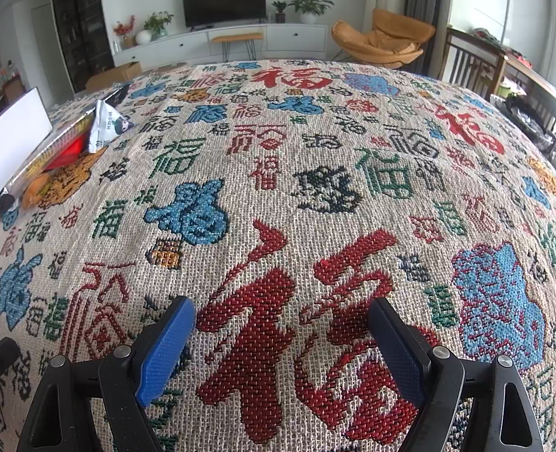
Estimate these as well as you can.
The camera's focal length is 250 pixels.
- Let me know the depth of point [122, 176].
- Somewhere near 185 millimeters.
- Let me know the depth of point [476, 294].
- Somewhere near 113 millimeters.
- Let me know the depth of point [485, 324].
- Somewhere near 100 millimeters.
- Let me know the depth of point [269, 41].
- Somewhere near 2001 millimeters.
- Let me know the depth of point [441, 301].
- Somewhere near 113 millimeters.
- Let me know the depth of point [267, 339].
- Somewhere near 107 millimeters.
